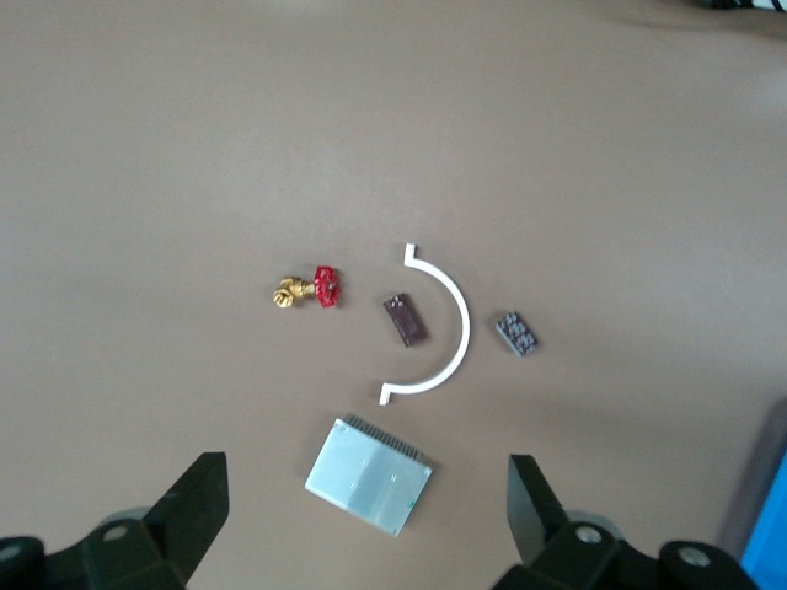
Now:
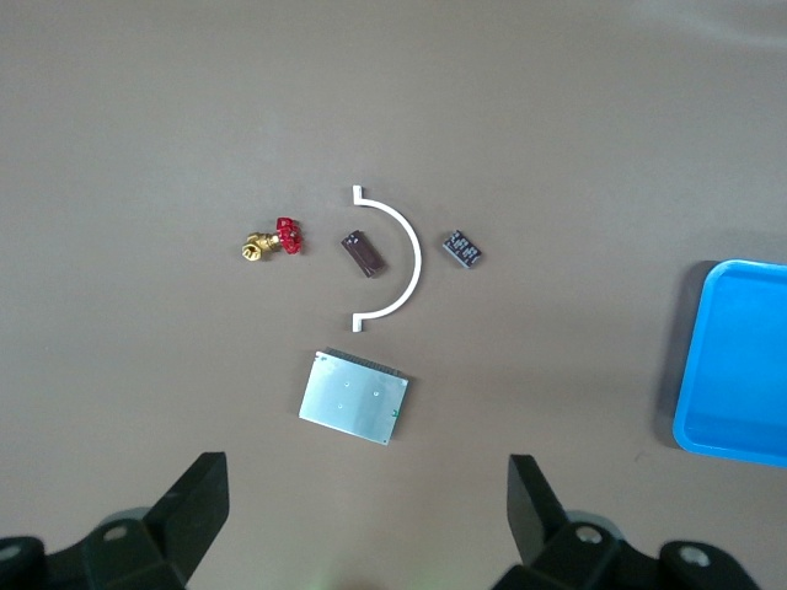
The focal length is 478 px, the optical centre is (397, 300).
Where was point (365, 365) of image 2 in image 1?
[387, 443]
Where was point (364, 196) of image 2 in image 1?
[417, 255]
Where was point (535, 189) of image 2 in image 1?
[611, 280]
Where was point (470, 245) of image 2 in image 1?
[527, 331]
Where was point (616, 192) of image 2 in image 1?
[706, 298]
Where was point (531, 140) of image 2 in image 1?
[616, 225]
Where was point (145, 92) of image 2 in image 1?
[200, 108]
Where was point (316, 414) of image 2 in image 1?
[324, 488]
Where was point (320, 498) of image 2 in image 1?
[312, 576]
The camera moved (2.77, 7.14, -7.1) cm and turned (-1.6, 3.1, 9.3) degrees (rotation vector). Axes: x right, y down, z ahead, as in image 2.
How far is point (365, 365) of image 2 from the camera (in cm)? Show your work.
Same point in image 1: (387, 443)
Lens distortion: small
Without the rotation = (387, 443) rotated by (1.6, -3.1, -9.3) degrees = (383, 431)
Parallax in y = 431 - 365 = 66 px
Pixels from centre = 431 - 300 = 131 px
Depth = (focal length · move down - pixels from centre · move ahead) / parallax = (478 · 7.14 - 131 · (-7.1)) / 66 = (3412.92 - (-930.1)) / 66 = 4343.02 / 66 = 65.8 cm
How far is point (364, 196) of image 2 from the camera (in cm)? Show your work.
Same point in image 1: (417, 255)
Lens distortion: small
Without the rotation = (417, 255) rotated by (1.6, -3.1, -9.3) degrees = (383, 241)
Parallax in y = 241 - 196 = 45 px
Pixels from centre = 241 - 300 = -59 px
Depth = (focal length · move down - pixels from centre · move ahead) / parallax = (478 · 7.14 - (-59) · (-7.1)) / 45 = (3412.92 - 418.9) / 45 = 2994.02 / 45 = 66.5 cm
